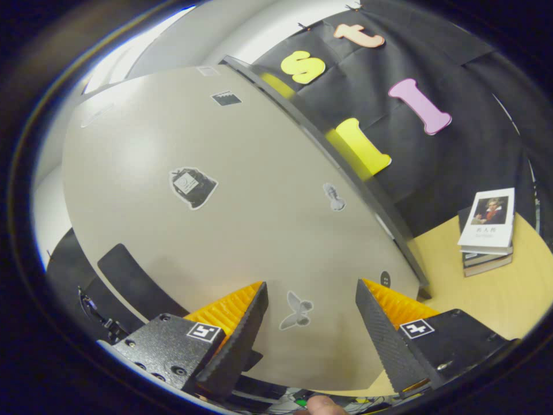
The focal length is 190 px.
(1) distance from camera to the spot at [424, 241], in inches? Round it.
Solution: roughly 23in
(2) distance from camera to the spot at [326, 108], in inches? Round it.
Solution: roughly 28in
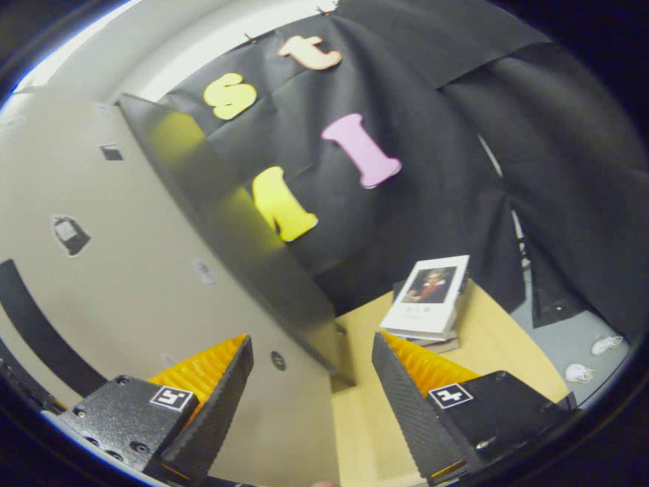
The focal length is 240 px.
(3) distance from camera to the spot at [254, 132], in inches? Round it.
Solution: roughly 30in
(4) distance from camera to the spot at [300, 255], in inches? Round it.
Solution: roughly 34in
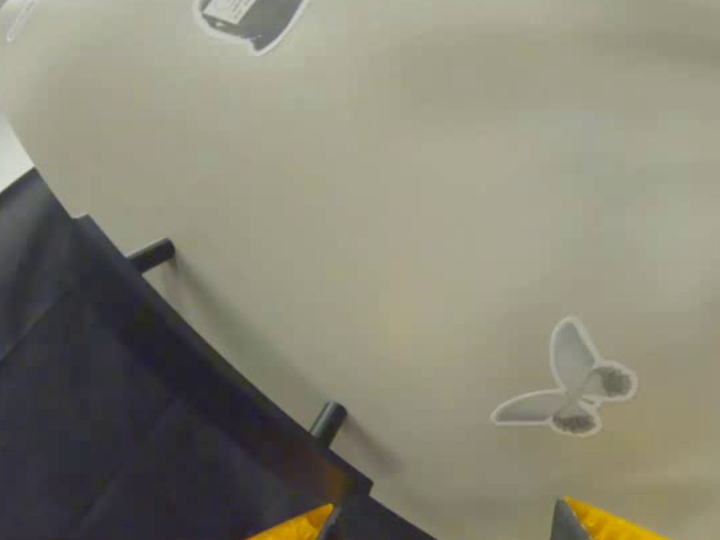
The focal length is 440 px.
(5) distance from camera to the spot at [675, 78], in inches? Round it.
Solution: roughly 3in
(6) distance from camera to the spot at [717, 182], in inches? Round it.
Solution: roughly 3in
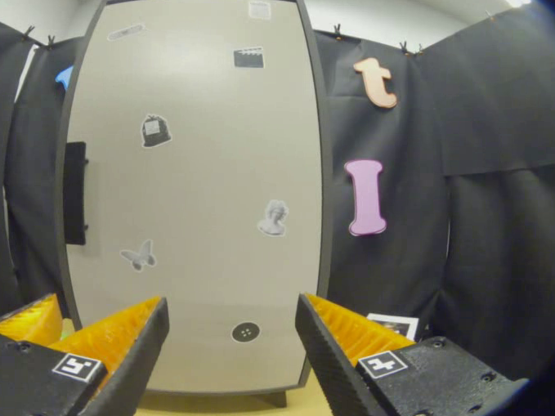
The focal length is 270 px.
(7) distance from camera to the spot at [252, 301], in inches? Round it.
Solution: roughly 13in
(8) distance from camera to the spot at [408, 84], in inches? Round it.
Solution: roughly 40in
